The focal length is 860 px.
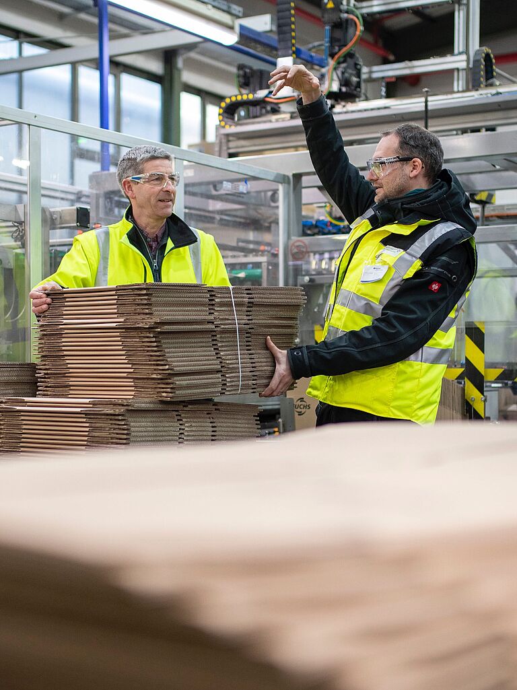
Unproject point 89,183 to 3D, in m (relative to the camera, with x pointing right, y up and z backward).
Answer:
(-0.88, 0.84, -4.48)

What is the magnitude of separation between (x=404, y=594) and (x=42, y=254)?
3999mm

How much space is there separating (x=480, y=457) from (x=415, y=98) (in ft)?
19.5

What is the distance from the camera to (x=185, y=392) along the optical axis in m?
2.68

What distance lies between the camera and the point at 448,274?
2.83 meters

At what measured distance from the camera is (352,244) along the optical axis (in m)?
3.03

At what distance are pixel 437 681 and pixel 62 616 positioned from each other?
0.46ft

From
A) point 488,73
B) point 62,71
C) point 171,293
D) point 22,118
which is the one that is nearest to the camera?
point 171,293

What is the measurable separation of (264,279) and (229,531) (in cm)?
548

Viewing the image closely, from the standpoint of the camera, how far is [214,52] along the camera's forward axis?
550 inches

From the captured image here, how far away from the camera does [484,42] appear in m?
15.0

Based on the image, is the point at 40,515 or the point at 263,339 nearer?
the point at 40,515

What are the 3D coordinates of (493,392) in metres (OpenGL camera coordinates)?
(1.54, -0.31, -5.63)

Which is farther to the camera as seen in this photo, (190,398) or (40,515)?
(190,398)

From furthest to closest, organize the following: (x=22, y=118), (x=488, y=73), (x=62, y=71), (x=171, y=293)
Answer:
1. (x=62, y=71)
2. (x=488, y=73)
3. (x=22, y=118)
4. (x=171, y=293)

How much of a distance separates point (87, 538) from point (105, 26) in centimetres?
908

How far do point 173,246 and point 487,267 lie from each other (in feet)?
8.98

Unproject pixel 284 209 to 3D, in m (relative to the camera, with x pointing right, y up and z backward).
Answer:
(0.18, 0.93, -5.91)

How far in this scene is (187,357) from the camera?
2.68m

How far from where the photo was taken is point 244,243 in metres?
5.70

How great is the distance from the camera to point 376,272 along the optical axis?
9.32 feet

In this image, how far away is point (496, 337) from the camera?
215 inches

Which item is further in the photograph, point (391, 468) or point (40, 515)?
point (391, 468)
